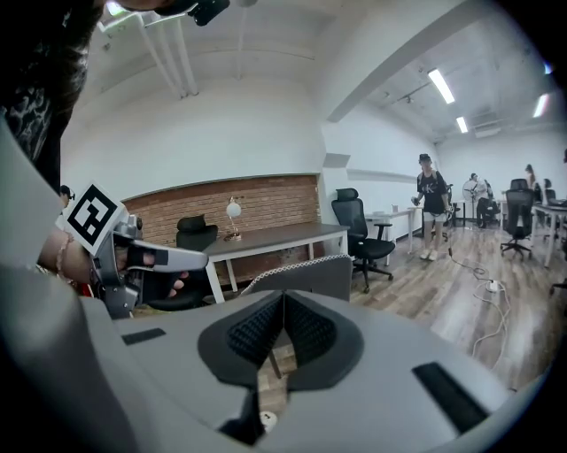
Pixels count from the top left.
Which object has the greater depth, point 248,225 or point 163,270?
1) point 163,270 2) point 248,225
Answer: 2
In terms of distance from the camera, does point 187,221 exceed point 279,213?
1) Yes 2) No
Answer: 2
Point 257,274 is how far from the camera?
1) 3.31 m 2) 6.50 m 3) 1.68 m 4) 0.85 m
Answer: 3
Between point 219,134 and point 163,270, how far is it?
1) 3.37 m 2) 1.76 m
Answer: 2
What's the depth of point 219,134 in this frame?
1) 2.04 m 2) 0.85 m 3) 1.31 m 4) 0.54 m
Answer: 3
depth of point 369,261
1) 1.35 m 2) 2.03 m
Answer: 1
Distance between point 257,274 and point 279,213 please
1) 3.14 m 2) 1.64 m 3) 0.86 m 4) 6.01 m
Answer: 3
